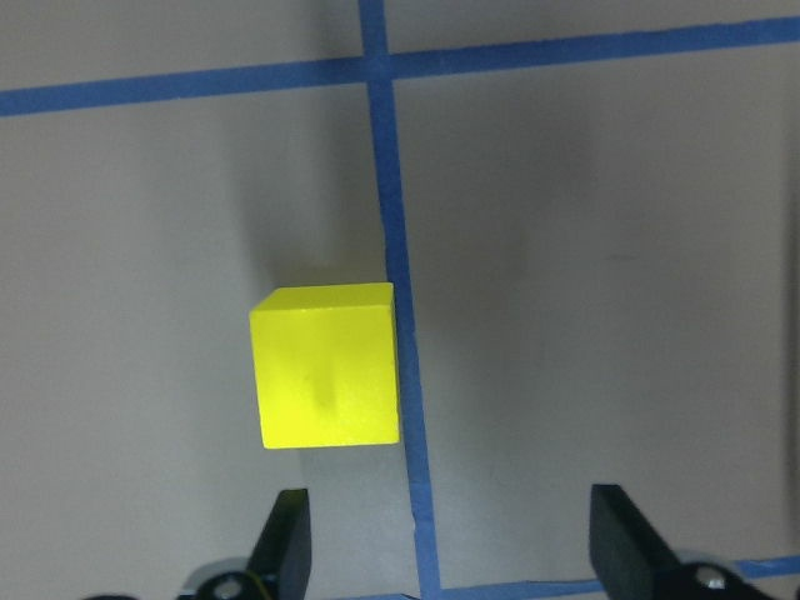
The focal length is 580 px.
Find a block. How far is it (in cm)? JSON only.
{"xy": [323, 338], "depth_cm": 20.2}
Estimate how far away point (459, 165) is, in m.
0.240
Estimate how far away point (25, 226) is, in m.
0.241
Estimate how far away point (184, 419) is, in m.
0.259
